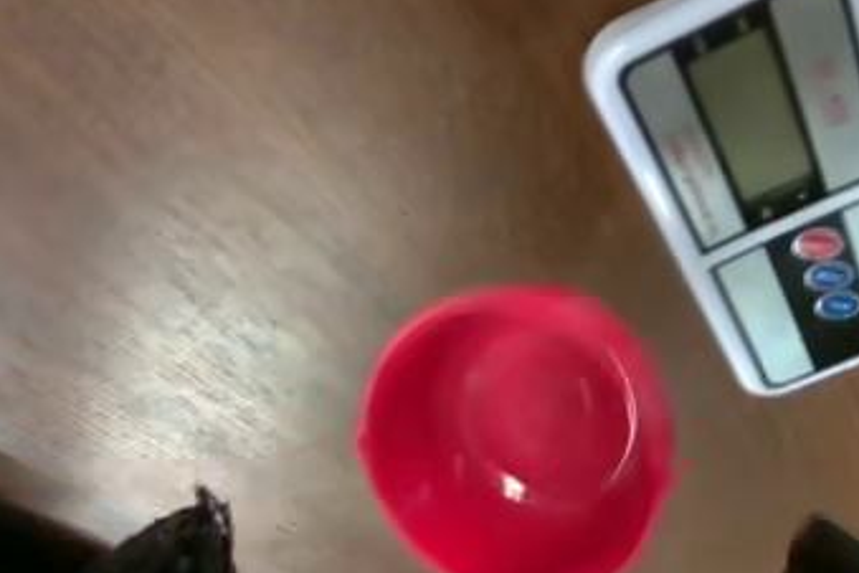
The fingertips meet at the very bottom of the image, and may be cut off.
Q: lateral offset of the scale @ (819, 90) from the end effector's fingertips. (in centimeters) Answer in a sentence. The lateral offset of the scale @ (819, 90) from the gripper fingertips is 7.6 centimeters right.
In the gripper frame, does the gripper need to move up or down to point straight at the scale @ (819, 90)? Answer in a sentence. For pointing at the scale @ (819, 90), the required vertical shift in the gripper's frame is up.
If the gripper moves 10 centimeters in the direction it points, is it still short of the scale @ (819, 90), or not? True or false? true
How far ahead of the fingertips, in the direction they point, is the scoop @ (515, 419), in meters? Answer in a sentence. The forward distance from the fingertips along the approach axis to the scoop @ (515, 419) is 0.059 meters.
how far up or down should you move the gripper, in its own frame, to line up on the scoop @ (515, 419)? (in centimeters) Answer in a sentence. The up/down move of the end effector in its own frame that lines it up with the scoop @ (515, 419) is 2.4 centimeters down.
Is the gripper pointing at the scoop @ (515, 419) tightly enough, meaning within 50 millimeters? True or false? true
